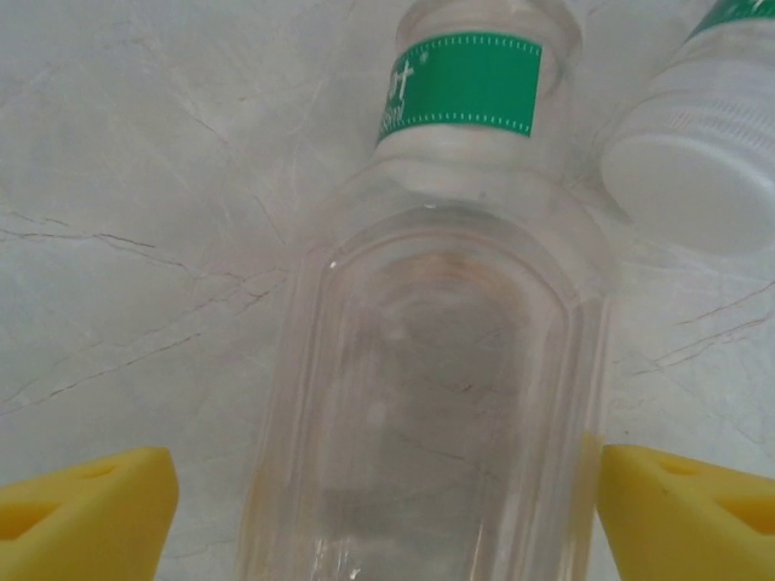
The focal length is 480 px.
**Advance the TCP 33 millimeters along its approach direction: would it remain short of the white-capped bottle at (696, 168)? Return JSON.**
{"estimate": false}

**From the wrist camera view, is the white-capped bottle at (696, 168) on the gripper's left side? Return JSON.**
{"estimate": false}

